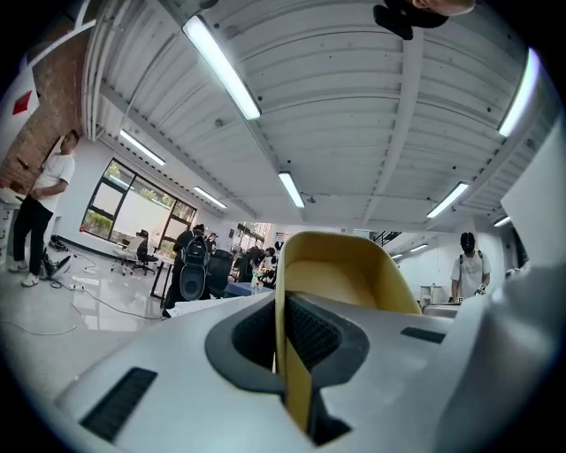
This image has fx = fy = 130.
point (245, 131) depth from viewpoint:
1.81 m
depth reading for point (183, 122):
1.62 m
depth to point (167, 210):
3.82 m
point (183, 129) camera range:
1.76 m
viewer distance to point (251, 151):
2.22 m
